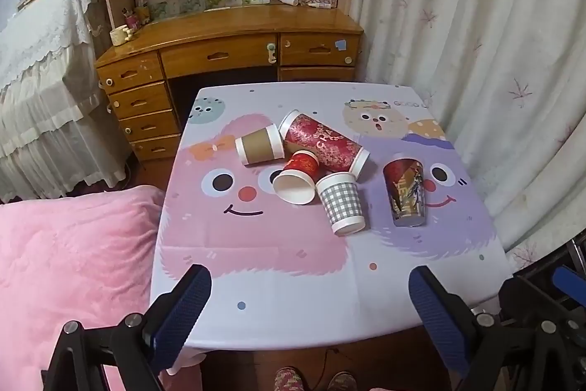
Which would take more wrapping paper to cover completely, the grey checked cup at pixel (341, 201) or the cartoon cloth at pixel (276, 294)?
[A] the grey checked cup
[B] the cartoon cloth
B

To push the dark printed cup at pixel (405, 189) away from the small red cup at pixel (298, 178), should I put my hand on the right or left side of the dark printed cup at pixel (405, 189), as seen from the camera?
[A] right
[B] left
B

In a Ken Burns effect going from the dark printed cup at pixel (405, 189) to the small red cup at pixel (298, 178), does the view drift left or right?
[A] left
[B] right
A

